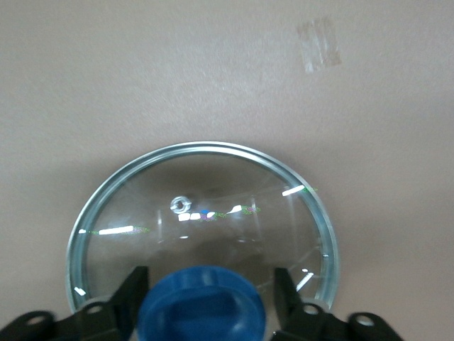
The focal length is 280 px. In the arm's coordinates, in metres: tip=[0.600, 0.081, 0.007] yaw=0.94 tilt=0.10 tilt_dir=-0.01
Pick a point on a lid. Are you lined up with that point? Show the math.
Lid: pixel (220, 204)
Where the gripper would land: (211, 277)
Gap right in the image ≈ 0.006 m
Gap up in the image ≈ 0.041 m
Image right, in the arm's axes = (cos(yaw), sin(yaw)) = (cos(0.94), sin(0.94)) = (0.590, 0.808)
Image up, in the arm's axes = (-sin(yaw), cos(yaw)) = (-0.808, 0.590)
Move = gap right · image right + gap up · image up = 0.006 · (0.590, 0.808) + 0.041 · (-0.808, 0.590) = (-0.030, 0.029) m
Goal = tip + move = (0.600, 0.081) + (-0.030, 0.029) = (0.570, 0.110) m
Distance to move = √((-0.030)² + 0.029²) = 0.042 m
Lined up (within 0.02 m)? 0.042 ≥ 0.02, so no
